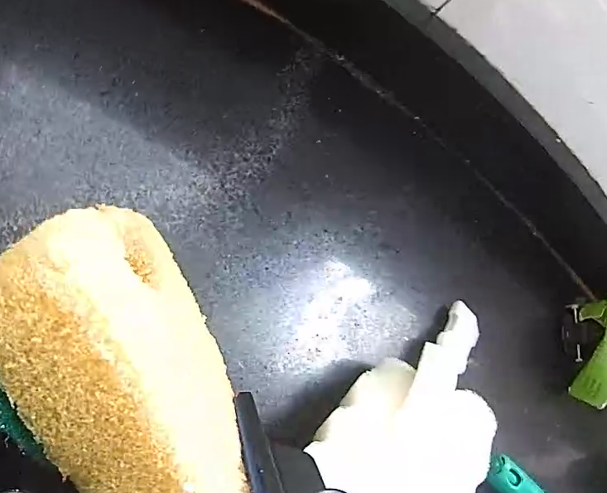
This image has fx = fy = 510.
Prompt: How much distance separates the camera from pixel (66, 181)? Round it.
Response: Roughly 0.17 m.

Prompt: Which one is deeper in the image, pixel (52, 383) or pixel (506, 405)?
Response: Pixel (506, 405).

Prompt: what is distance of pixel (196, 246) to the camera
Round it.
Response: Roughly 0.20 m.

Prompt: Would pixel (576, 140) be farther from the viewpoint than pixel (40, 483)? Yes or no?
Response: Yes.

Prompt: Depth reading at pixel (189, 442)? Round it.
Response: Roughly 0.08 m.

